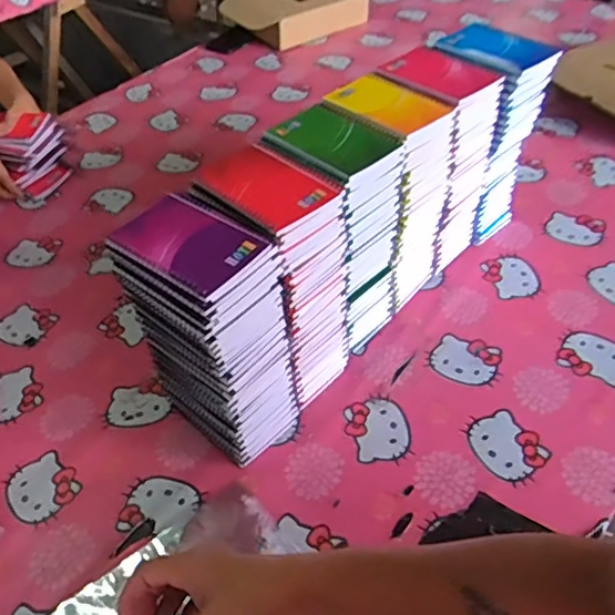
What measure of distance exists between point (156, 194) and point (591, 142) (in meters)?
0.820

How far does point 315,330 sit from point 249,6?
1.116 metres

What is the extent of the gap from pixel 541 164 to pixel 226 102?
0.657 meters

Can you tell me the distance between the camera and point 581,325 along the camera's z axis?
0.859 meters

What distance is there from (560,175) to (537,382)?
0.513m

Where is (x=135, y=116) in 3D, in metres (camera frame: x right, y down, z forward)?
(-0.371, -0.412, 1.326)

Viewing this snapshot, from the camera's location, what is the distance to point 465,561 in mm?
443

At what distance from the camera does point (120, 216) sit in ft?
3.505

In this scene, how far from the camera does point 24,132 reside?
1079 mm

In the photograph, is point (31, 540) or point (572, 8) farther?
point (572, 8)

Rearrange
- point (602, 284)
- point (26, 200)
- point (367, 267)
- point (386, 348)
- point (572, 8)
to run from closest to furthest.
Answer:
point (367, 267) < point (386, 348) < point (602, 284) < point (26, 200) < point (572, 8)

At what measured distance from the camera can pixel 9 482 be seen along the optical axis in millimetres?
702

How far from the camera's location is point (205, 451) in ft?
2.374

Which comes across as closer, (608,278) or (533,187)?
(608,278)

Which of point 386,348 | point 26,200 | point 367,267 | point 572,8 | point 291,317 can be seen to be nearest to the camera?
point 291,317

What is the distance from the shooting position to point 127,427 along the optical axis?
750mm

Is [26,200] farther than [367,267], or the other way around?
[26,200]

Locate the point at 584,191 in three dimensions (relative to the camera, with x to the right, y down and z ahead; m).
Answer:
(0.475, -0.200, 1.098)

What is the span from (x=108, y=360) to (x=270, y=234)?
0.387 m

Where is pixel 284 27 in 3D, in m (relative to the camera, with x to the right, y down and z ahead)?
(-0.057, -0.679, 1.501)

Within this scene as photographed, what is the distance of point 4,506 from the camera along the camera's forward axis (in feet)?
2.234

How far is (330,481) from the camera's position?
0.692 m

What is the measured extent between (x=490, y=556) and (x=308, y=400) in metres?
0.343
